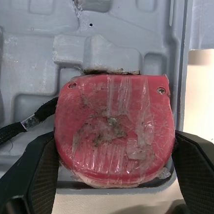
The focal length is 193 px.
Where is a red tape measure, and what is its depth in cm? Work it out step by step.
Position in the image: (113, 133)
Opposite edges: (55, 131), (174, 131)
Size in the image = 174 − 55 = 119 px
Physical size ≈ 5.5 cm
Distance = focal length × physical size / size in the image = 193 × 5.5 / 119 = 8.9 cm
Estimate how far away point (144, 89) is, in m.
0.095
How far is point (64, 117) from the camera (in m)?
0.090
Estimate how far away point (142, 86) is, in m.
0.096
